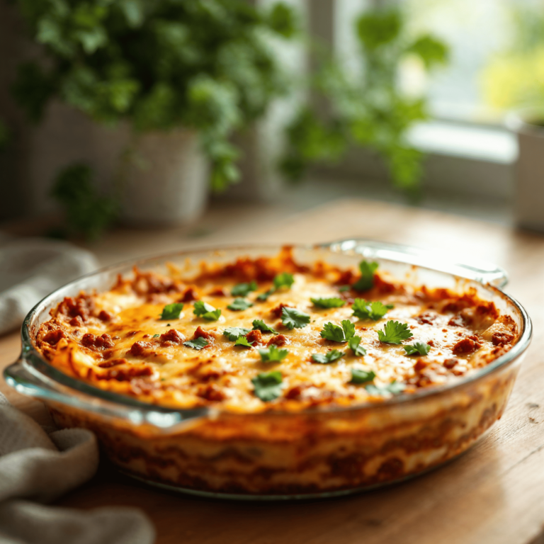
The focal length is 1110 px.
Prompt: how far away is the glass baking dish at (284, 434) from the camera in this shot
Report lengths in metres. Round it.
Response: About 0.55 metres

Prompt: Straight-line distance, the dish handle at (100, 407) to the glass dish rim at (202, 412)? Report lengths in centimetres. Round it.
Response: About 5 centimetres

